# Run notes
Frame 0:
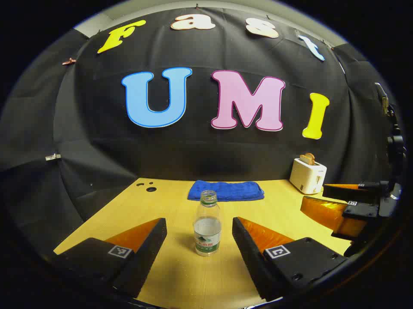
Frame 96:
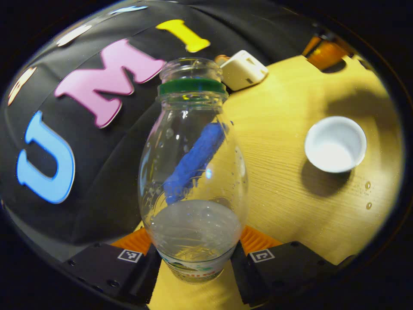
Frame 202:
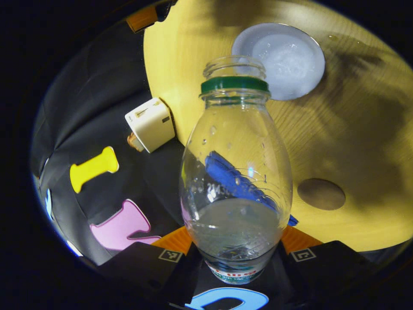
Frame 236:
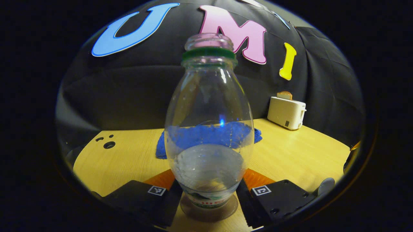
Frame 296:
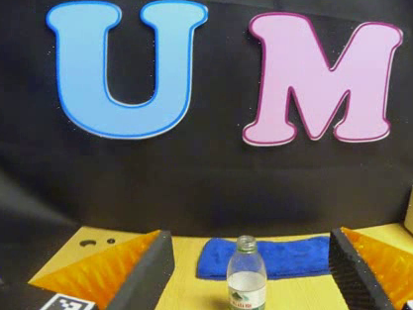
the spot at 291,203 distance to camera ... 29.6 inches
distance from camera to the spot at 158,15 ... 22.0 inches
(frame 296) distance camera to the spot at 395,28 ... 22.1 inches
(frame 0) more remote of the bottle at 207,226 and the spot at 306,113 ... the spot at 306,113
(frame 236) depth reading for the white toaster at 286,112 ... 17.3 inches
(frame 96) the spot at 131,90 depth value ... 14.6 inches
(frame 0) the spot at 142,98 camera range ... 21.1 inches
